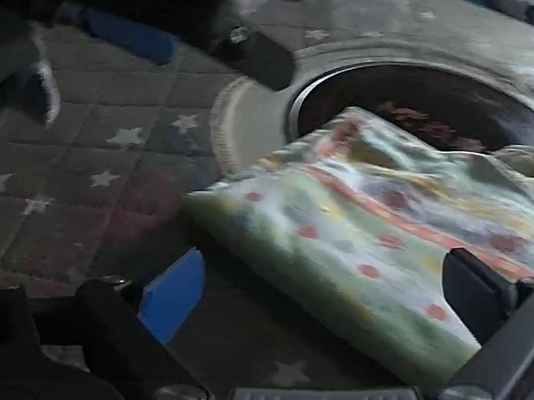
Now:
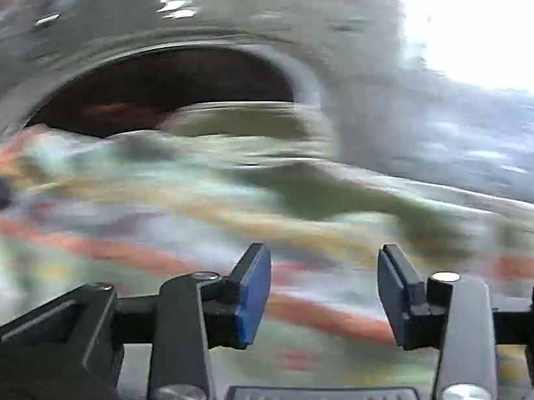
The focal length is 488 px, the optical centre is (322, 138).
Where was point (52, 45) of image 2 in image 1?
[319, 20]
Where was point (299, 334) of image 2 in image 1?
out of view
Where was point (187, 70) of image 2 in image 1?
[477, 102]
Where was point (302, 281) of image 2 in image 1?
out of view
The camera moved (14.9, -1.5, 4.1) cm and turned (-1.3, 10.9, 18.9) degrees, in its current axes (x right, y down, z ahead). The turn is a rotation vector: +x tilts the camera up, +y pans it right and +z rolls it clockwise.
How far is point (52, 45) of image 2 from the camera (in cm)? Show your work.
Same point in image 1: (319, 20)
Lens distortion: too large to triangulate
Estimated depth ≈ 46.1 cm
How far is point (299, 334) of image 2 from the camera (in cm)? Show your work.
Same point in image 1: out of view, so can't triangulate
Estimated depth ≈ 16.6 cm
